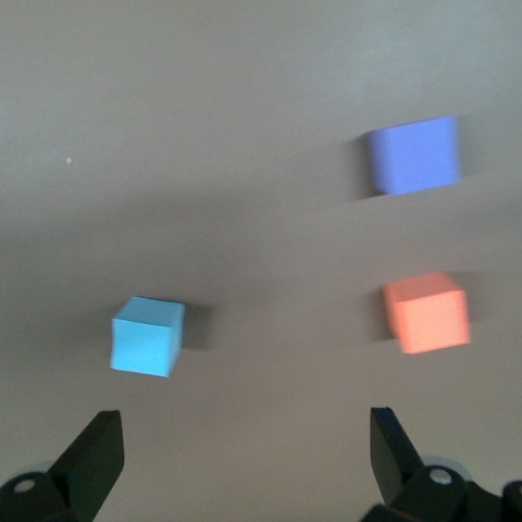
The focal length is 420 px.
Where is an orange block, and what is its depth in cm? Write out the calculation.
Position in the image: (426, 313)
Opposite edges: (420, 275), (435, 349)
Size in the image = √((435 - 420)² + (349 - 275)²) = 76 px
True size ≈ 8.2 cm
Distance = focal length · true size / size in the image = 420 · 8.2 / 76 = 45.3 cm
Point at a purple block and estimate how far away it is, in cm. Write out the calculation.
Position in the image: (415, 153)
Opposite edges: (410, 123), (422, 190)
Size in the image = √((422 - 410)² + (190 - 123)²) = 68 px
True size ≈ 6.0 cm
Distance = focal length · true size / size in the image = 420 · 6.0 / 68 = 37.1 cm
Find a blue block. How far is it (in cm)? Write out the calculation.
Position in the image: (148, 336)
Opposite edges: (141, 373), (151, 299)
Size in the image = √((151 - 141)² + (373 - 299)²) = 75 px
True size ≈ 8.2 cm
Distance = focal length · true size / size in the image = 420 · 8.2 / 75 = 45.9 cm
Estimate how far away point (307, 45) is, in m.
0.402
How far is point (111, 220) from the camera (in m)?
0.461
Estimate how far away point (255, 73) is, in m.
0.412
